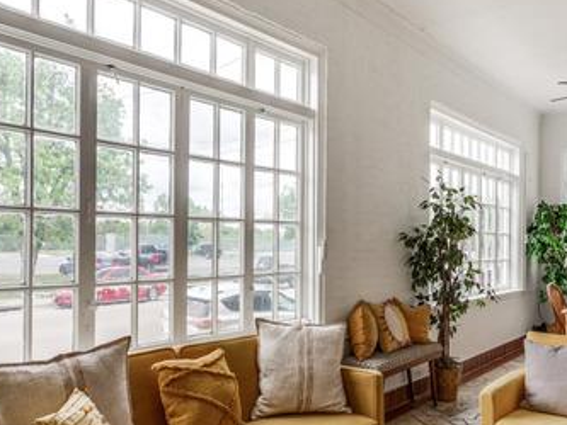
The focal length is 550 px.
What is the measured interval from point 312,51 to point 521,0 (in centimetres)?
171

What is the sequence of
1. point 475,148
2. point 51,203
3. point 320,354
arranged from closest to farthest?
point 51,203 → point 320,354 → point 475,148

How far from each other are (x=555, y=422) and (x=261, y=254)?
1970 millimetres

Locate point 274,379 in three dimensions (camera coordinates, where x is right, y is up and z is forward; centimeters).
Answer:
(-4, -93, 300)

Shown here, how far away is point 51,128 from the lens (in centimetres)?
262

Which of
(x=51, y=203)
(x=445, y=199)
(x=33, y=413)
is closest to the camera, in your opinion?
(x=33, y=413)

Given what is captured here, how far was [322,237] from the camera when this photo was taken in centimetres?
383

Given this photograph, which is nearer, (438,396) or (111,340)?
(111,340)

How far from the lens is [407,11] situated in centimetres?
447

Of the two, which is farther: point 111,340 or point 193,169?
point 193,169

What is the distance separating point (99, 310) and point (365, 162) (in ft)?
7.65

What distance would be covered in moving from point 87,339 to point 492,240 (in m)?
5.02

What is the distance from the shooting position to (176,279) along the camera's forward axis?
3048 millimetres

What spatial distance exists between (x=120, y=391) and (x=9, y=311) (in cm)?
58

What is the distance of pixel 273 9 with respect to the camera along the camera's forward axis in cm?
355

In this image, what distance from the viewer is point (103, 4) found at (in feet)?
9.30

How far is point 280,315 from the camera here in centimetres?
368

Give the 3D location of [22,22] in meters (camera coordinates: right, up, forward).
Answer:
(-1.08, 0.78, 2.47)

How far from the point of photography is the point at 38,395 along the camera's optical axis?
2.13m

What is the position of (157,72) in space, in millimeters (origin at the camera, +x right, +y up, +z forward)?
(-638, 717, 2977)

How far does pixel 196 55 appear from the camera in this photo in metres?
3.26

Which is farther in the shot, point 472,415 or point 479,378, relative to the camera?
point 479,378

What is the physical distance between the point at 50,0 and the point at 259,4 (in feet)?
4.12
